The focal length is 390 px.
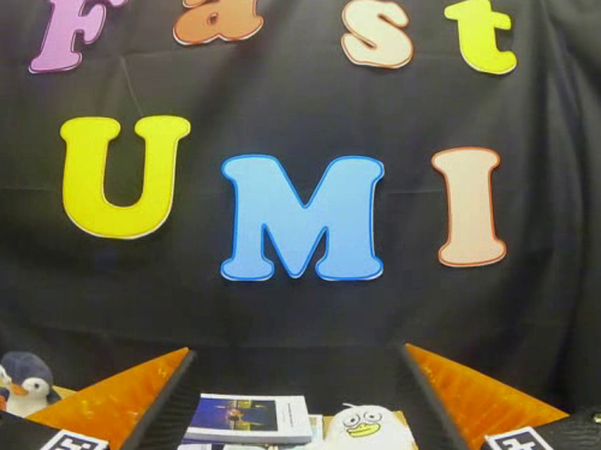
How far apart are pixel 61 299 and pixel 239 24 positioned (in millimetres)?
958

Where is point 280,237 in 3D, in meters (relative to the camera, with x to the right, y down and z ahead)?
(-0.045, 0.032, 0.890)

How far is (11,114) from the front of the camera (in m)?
0.877

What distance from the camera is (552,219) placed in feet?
2.906

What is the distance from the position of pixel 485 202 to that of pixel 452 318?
0.335 metres

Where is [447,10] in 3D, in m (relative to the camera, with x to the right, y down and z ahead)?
(0.430, -0.705, 0.923)

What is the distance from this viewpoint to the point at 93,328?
886 mm

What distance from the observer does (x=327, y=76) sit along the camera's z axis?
904 mm

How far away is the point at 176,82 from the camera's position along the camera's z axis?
0.897 meters

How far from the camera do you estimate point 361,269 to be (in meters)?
0.892

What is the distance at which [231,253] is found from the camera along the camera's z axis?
894mm

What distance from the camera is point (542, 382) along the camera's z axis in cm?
85.3

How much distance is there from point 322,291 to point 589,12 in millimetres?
1223

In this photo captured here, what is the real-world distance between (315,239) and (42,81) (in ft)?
3.036
